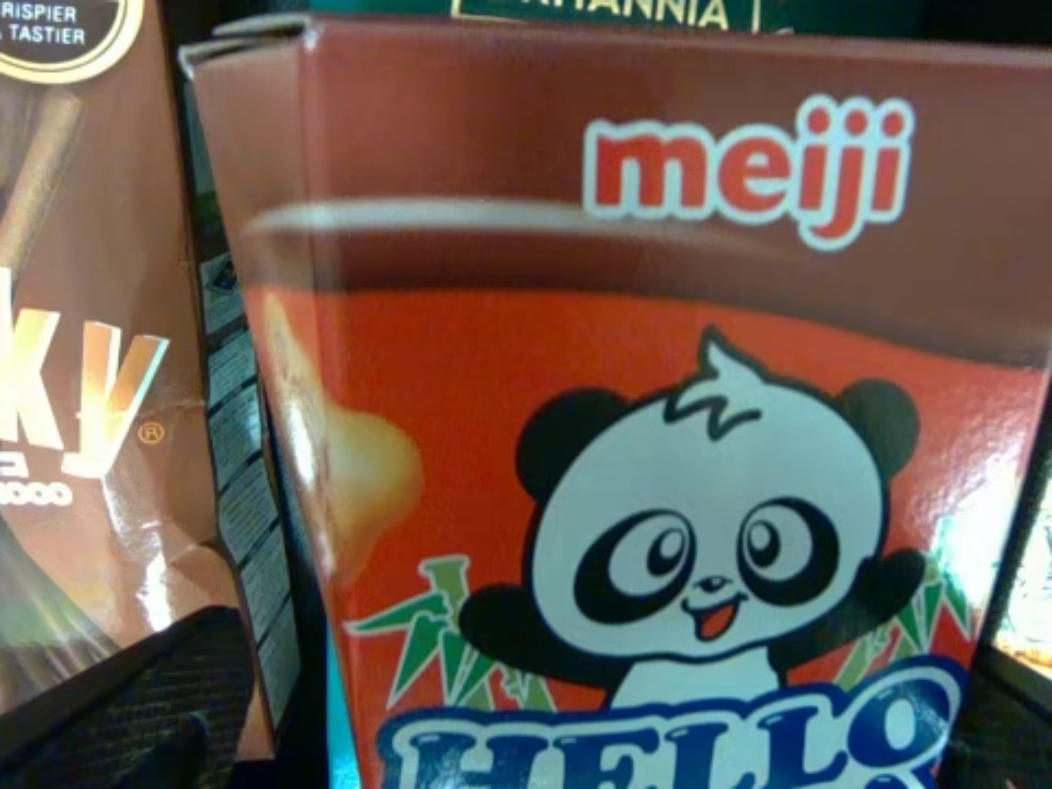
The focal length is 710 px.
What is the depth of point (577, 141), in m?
0.045
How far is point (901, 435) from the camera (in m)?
0.057
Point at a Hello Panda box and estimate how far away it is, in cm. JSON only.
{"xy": [660, 270], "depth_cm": 4.9}
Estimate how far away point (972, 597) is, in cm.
6.4
